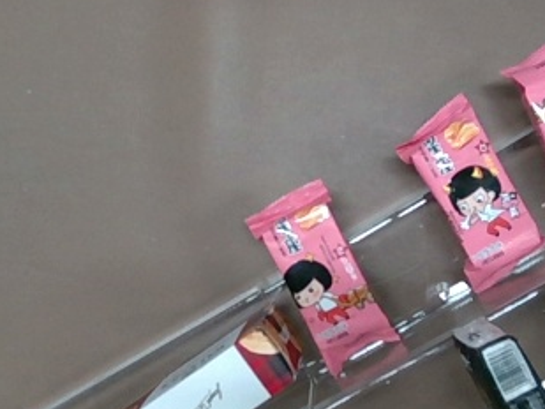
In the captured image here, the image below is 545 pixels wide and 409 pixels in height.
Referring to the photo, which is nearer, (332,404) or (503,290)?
(503,290)

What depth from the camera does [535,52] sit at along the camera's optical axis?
0.451 metres

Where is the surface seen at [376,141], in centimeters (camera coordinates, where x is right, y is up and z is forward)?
(7.8, 4.6, 50.9)

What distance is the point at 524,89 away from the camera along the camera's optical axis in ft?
1.420

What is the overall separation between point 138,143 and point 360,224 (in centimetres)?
18.0

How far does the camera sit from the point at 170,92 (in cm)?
52.8

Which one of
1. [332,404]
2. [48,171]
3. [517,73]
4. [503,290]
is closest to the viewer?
[517,73]

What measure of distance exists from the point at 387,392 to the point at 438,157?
18.6 cm

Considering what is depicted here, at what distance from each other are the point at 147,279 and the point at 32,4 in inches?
8.99

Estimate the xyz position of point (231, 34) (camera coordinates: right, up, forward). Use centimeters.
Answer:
(-3.0, 12.7, 52.2)

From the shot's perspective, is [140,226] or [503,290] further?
[140,226]

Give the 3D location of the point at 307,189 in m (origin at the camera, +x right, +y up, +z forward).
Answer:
(0.024, 0.009, 0.460)

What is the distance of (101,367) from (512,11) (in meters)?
0.412

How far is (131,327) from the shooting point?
53.0 centimetres

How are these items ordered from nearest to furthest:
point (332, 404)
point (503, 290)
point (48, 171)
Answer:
point (503, 290) → point (332, 404) → point (48, 171)

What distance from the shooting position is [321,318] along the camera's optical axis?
44.6cm

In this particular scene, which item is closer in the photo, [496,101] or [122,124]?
[496,101]

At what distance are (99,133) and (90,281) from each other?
0.115 meters

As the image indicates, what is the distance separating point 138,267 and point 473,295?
25.5 cm

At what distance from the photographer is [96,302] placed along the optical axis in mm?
533

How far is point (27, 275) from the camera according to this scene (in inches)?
21.26

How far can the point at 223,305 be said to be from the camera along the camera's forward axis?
52.0cm

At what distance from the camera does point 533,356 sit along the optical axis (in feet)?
1.616
